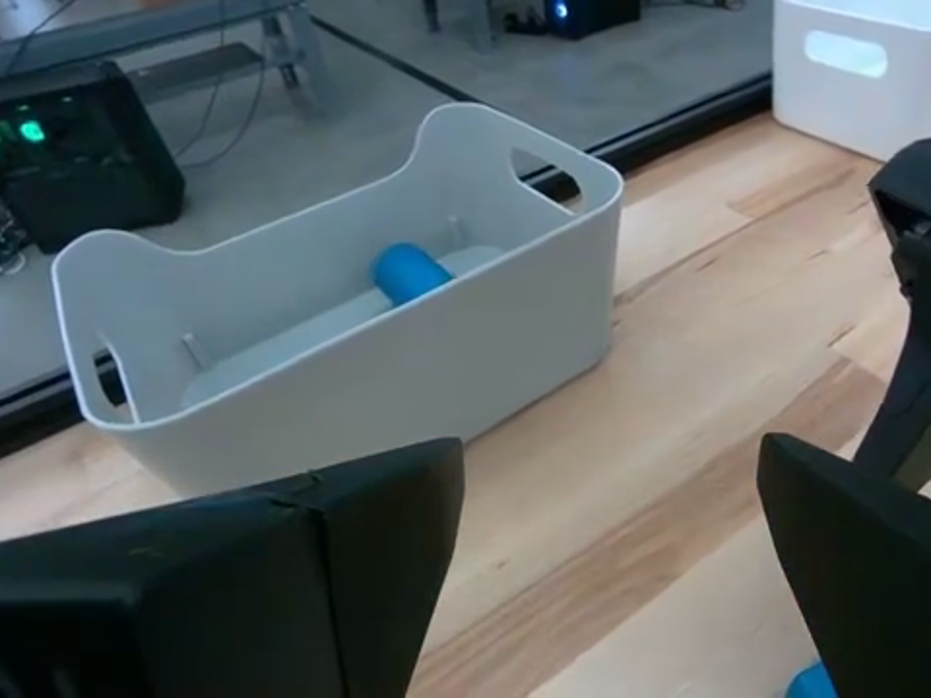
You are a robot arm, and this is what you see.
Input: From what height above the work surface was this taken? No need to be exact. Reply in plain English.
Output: The camera is at 20 centimeters.
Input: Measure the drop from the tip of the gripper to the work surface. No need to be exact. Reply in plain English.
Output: The drop is 11 centimeters.
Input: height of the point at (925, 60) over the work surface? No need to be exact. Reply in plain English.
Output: It's 7 centimeters up.
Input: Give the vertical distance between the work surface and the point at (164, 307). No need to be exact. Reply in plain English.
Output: Its height is 4 centimeters.
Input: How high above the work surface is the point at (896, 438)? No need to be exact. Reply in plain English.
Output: It's 7 centimeters up.
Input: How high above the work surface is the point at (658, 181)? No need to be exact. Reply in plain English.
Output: It's 0 centimeters up.
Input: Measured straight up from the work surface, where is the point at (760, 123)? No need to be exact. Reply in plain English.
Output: Its height is 0 centimeters.
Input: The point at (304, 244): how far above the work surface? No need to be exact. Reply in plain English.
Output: It's 4 centimeters up.
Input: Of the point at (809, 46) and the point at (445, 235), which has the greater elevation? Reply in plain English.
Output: The point at (809, 46) is higher.
